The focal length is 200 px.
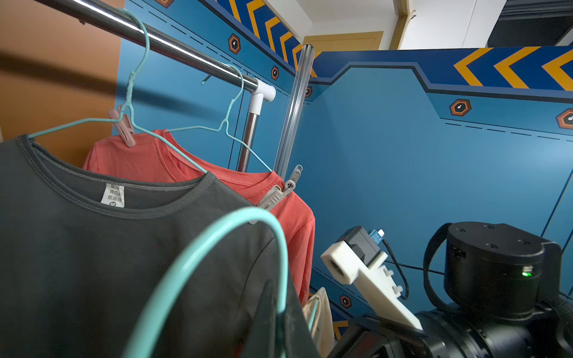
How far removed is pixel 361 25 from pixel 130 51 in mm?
2453

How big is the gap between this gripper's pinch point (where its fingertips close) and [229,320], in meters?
0.24

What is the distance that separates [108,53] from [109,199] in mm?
289

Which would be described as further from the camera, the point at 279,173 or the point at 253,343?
the point at 279,173

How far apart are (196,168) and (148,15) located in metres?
0.32

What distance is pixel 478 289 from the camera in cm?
16.7

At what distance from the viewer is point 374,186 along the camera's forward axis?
0.67m

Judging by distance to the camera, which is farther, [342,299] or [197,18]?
[342,299]

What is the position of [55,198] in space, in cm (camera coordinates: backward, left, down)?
(-23.4, 26.4, 2.5)

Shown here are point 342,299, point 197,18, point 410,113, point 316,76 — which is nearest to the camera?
point 197,18

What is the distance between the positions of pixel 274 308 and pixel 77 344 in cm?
42.0

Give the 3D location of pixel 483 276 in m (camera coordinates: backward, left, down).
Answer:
(-0.163, -0.166, 0.077)

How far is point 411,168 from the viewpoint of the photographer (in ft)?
2.01

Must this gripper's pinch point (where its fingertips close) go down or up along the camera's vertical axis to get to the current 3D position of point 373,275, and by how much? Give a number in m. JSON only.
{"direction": "down", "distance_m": 0.035}

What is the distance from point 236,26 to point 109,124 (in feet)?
1.29

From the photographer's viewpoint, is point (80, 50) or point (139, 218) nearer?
point (139, 218)

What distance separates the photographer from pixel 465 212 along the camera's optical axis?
0.54 meters

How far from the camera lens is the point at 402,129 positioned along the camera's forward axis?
2.048 ft

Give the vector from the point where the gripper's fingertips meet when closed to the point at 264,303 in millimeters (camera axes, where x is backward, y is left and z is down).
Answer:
(19, 6, -5)

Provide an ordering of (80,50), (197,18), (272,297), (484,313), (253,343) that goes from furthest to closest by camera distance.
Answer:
1. (197,18)
2. (80,50)
3. (484,313)
4. (272,297)
5. (253,343)

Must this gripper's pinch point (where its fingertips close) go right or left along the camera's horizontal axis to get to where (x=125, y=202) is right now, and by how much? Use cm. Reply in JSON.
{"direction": "left", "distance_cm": 19.5}

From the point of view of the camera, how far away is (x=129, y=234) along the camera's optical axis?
253 mm

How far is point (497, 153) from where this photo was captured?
1.646 ft

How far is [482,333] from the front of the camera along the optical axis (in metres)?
0.17

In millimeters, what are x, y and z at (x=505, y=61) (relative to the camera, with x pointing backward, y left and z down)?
(-493, -556, -265)

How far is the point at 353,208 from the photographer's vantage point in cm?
71.5

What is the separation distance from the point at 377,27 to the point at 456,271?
8.302 ft
